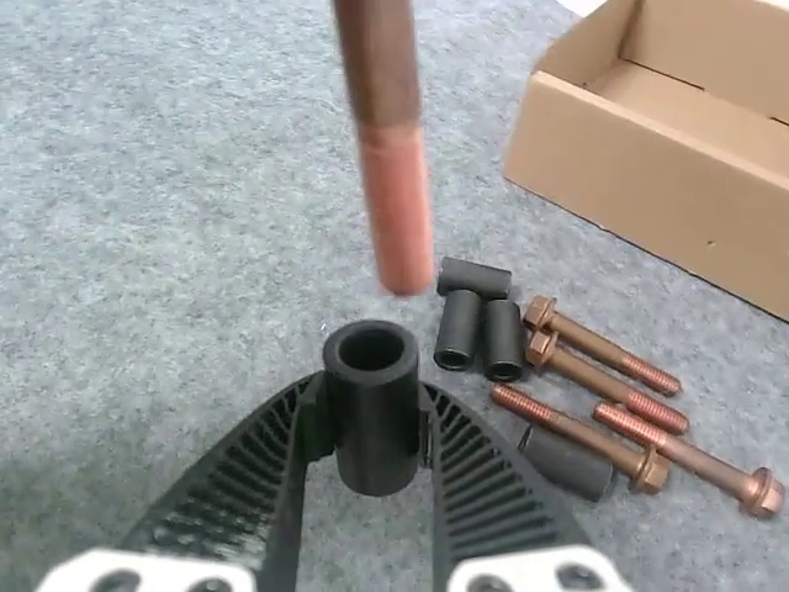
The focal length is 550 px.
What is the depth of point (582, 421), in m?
0.243
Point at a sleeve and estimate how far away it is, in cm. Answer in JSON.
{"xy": [369, 432], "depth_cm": 11.8}
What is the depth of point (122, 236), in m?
0.281
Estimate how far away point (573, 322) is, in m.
0.260
